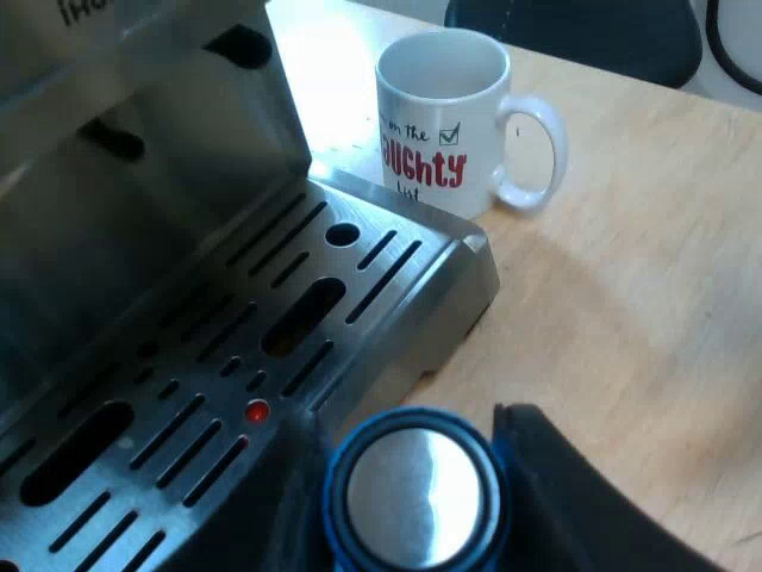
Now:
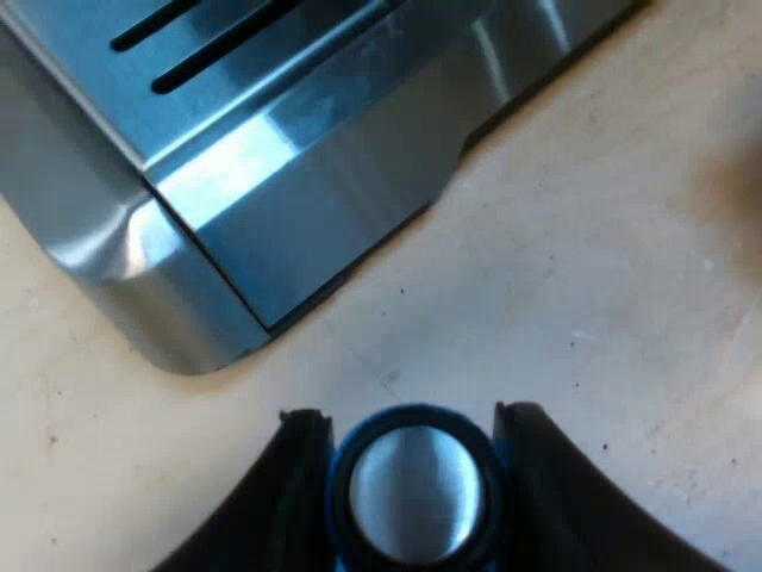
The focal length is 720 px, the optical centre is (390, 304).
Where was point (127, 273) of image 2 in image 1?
out of view
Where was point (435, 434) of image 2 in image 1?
moved
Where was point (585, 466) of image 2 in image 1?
on the gripper
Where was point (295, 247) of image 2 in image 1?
out of view
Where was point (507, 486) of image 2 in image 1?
on the gripper
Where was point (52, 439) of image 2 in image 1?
out of view
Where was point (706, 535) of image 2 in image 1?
out of view
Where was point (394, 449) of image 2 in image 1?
moved
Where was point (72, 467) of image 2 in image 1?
out of view
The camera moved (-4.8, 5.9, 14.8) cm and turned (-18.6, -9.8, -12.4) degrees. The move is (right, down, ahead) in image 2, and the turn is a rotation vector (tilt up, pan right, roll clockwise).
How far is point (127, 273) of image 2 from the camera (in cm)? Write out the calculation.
Match in image 1: out of view, so can't triangulate
Depth by eye ≈ 13.6 cm
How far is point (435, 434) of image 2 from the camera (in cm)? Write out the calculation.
Match in image 1: it moved, so can't triangulate
Depth by eye ≈ 9.9 cm
